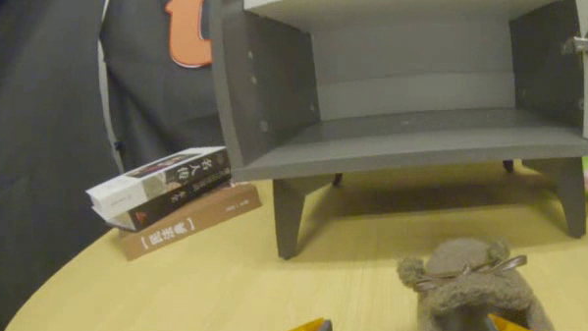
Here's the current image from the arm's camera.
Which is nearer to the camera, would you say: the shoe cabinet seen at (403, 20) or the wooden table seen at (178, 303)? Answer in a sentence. The wooden table is closer to the camera.
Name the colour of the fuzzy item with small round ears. Brown
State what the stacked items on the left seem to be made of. Paper and card
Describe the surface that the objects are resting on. A light wood-look tabletop
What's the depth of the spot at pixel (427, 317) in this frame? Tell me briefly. 14 cm or so.
